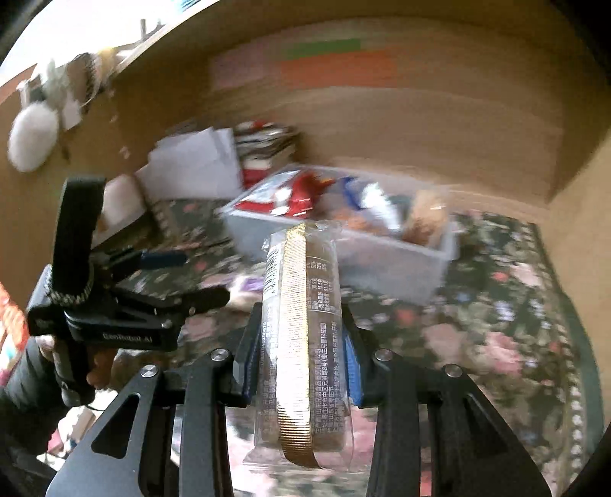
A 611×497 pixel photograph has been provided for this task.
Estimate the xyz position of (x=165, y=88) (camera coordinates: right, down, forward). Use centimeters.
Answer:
(-30.1, -37.0, 37.0)

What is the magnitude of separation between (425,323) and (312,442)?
0.179 metres

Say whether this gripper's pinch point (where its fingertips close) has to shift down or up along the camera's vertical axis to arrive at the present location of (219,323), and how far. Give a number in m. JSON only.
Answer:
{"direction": "down", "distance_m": 0.034}

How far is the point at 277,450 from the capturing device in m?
0.063

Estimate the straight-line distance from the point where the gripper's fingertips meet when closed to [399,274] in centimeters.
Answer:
12.3

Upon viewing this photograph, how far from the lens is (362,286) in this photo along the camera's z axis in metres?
0.244

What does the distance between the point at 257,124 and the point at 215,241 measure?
9.90 inches

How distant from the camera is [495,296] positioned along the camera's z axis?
198 mm

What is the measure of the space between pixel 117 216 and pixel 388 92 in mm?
501

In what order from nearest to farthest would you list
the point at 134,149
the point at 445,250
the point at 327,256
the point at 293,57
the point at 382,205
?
the point at 327,256, the point at 445,250, the point at 382,205, the point at 293,57, the point at 134,149

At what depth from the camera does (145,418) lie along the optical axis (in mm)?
44

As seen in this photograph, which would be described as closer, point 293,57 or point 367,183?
point 367,183

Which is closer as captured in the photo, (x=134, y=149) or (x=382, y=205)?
(x=382, y=205)

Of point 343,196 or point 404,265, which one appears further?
point 343,196

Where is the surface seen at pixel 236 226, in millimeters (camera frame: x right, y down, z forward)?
(-76, -33, 279)

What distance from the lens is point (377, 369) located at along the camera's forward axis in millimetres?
72

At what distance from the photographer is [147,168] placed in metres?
0.390

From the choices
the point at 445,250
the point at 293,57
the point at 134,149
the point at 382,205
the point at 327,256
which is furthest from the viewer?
the point at 134,149

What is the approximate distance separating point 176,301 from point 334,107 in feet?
1.251

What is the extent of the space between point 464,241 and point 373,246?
19.1 cm

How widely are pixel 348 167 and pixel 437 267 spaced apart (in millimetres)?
294

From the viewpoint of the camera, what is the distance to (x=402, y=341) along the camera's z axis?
0.186 metres

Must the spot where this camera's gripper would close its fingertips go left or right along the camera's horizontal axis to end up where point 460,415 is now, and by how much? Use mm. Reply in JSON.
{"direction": "right", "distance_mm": 46}

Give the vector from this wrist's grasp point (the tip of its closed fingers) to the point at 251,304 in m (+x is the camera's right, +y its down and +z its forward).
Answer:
(-0.046, 0.011, 0.089)

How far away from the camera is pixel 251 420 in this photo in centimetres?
14.4

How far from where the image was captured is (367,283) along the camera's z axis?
0.239 metres

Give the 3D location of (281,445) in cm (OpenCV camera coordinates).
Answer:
(-0.6, 6.7, 6.3)
